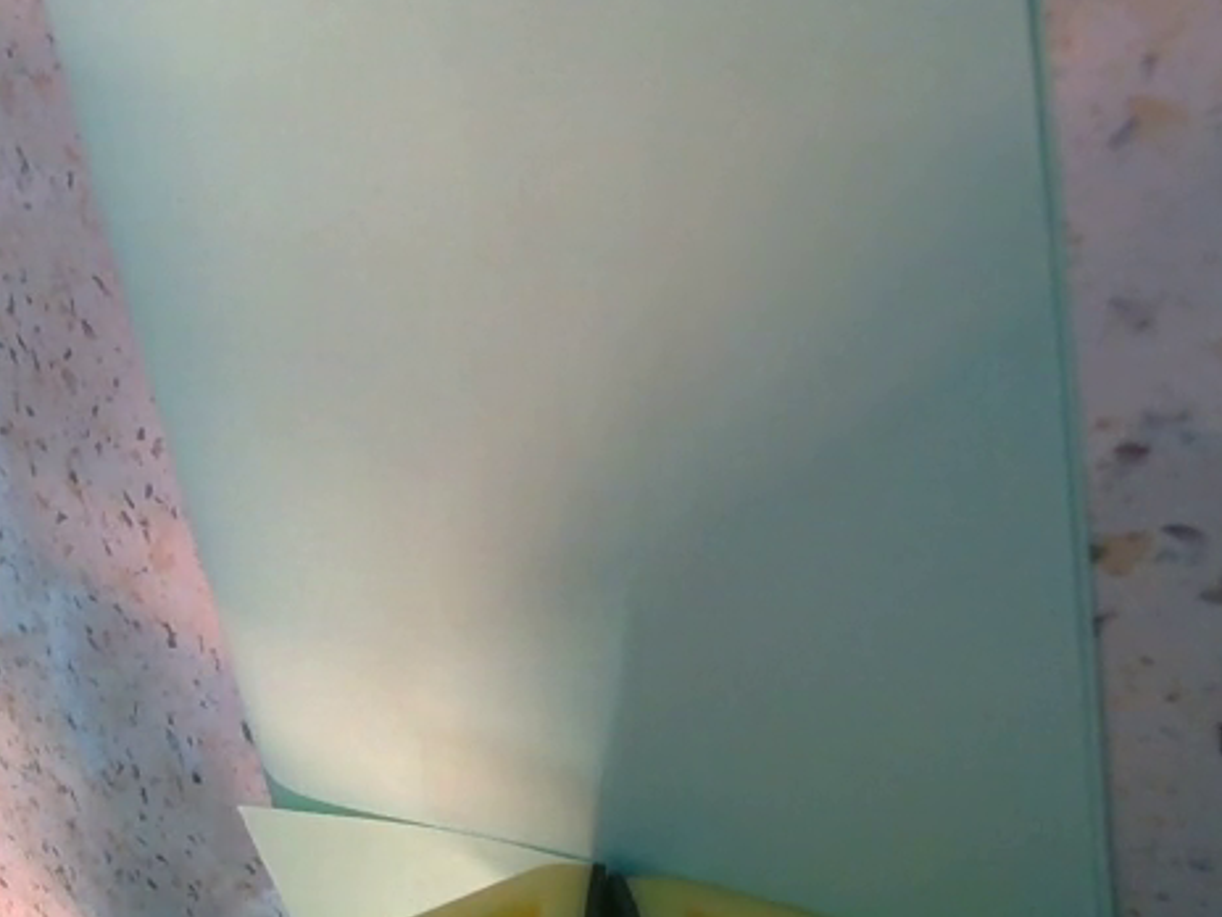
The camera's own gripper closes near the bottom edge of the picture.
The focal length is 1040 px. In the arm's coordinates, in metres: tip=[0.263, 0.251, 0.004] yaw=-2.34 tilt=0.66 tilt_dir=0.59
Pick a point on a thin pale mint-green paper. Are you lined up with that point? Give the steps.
Thin pale mint-green paper: at (583, 246)
Where the gripper would land if lowered straight down: (621, 911)
Gap right in the picture ≈ -0.003 m
Gap up in the picture ≈ 0.059 m
Picture right, in the arm's axes = (cos(yaw), sin(yaw)) = (cos(-2.34), sin(-2.34)) = (-0.696, -0.718)
Picture up, in the arm's axes = (-sin(yaw), cos(yaw)) = (0.718, -0.696)
Move = gap right × picture right + gap up × picture up = -0.003 × (-0.696, -0.718) + 0.059 × (0.718, -0.696) = (0.044, -0.039) m
New position = tip + move = (0.263, 0.251) + (0.044, -0.039) = (0.307, 0.212) m
Length of the move = √(0.044² + (-0.039)²) = 0.059 m
Lined up (within 0.02 m)? 0.059 ≥ 0.02, so no
